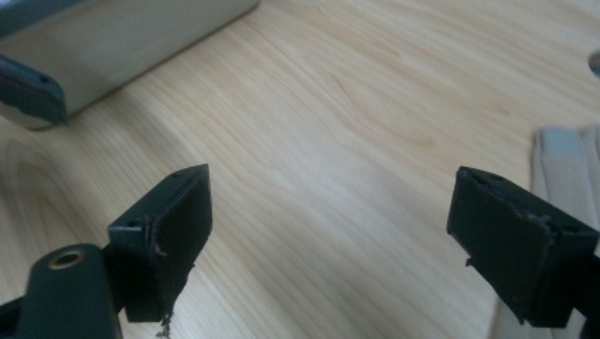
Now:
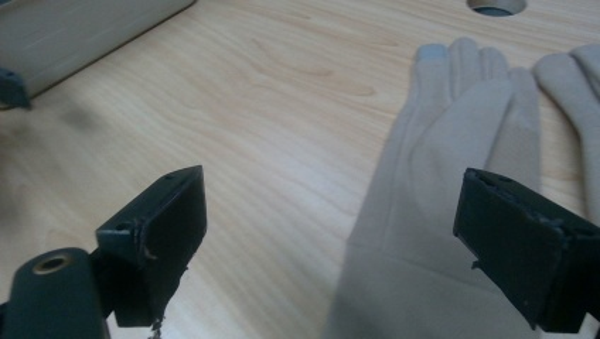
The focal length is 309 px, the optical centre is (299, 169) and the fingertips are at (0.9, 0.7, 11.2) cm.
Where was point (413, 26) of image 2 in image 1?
[527, 89]
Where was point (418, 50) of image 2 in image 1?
[539, 131]
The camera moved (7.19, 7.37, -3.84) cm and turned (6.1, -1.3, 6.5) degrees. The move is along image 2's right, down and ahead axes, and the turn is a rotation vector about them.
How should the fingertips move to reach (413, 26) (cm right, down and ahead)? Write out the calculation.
Same point in image 1: (527, 89)
Lens distortion: small
Without the rotation = (527, 89) rotated by (-6.1, 1.3, -6.5) degrees = (523, 97)
Shift in x = 523 − 413 = 110 px
Pixels from centre = 523 − 299 = 224 px
Depth = (focal length × move right − pixels from centre × move ahead) / shift = (309 × 7.19 − 224 × (-3.84)) / 110 = (2221.71 − (-860.16)) / 110 = 3081.87 / 110 = 28.0 cm
Right of the camera ≈ 10.5 cm
Down from the camera ≈ -13.1 cm
Offset = (right, down, depth) − fingertips = (10.5, -13.1, 28.0) − (0.9, 0.7, 11.2) = (9.6, -13.8, 16.8) cm
Would closing now pinch that exact spot? no
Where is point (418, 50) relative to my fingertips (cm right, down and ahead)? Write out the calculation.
Same point in image 1: (539, 131)
Lens distortion: small
Without the rotation = (539, 131) rotated by (-6.1, 1.3, -6.5) degrees = (543, 136)
Shift in x = 543 − 418 = 125 px
Pixels from centre = 543 − 299 = 244 px
Depth = (focal length × move right − pixels from centre × move ahead) / shift = (309 × 7.19 − 244 × (-3.84)) / 125 = (2221.71 − (-936.96)) / 125 = 3158.67 / 125 = 25.3 cm
Right of the camera ≈ 9.8 cm
Down from the camera ≈ -9.9 cm
Offset = (right, down, depth) − fingertips = (9.8, -9.9, 25.3) − (0.9, 0.7, 11.2) = (8.9, -10.6, 14.1) cm
Would closing now pinch that exact spot? no
